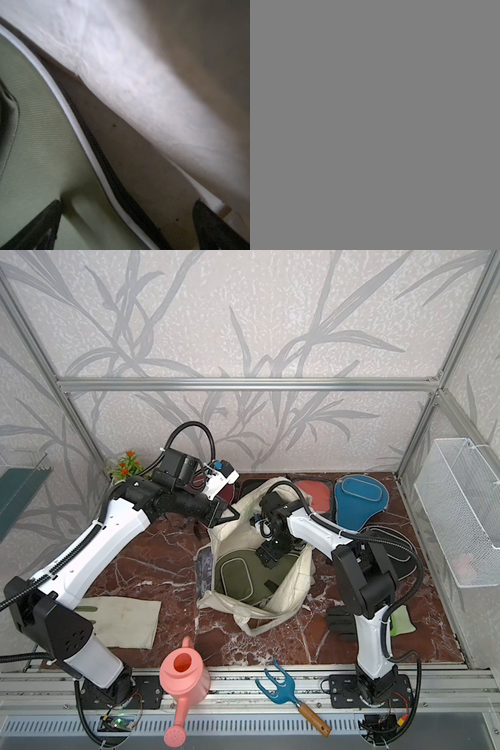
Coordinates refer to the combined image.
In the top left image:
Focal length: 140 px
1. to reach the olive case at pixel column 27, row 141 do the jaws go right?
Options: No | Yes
No
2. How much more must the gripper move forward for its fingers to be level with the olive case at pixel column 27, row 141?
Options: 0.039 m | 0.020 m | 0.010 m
0.020 m
